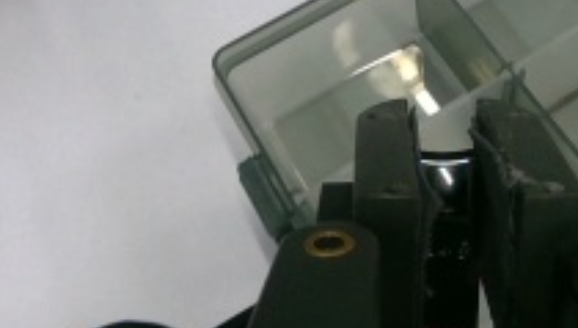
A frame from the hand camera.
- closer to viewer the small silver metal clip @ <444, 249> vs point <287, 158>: the small silver metal clip @ <444, 249>
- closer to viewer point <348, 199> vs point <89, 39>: point <348, 199>
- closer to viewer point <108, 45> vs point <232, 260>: point <232, 260>
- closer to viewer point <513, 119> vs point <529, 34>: point <513, 119>
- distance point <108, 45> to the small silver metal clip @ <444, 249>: 0.175 meters
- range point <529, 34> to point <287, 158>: 0.090 meters
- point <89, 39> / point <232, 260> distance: 0.104 meters
